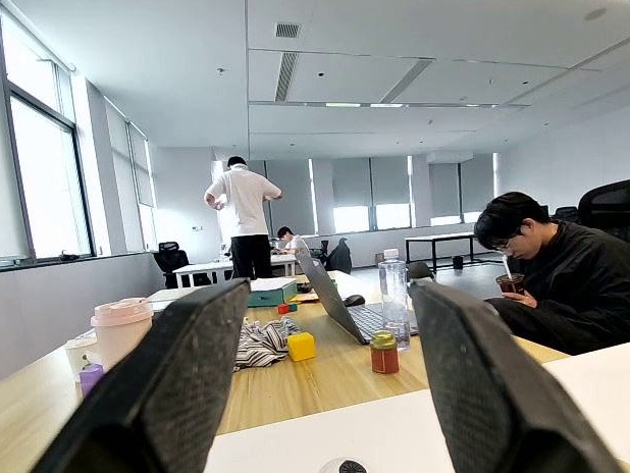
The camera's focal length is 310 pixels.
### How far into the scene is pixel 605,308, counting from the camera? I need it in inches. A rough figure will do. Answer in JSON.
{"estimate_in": 34}

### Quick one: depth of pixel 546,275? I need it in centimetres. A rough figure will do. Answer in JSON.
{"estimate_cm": 102}

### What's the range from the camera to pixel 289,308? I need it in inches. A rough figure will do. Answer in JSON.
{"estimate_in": 42}

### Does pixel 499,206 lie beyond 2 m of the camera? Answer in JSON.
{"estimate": false}

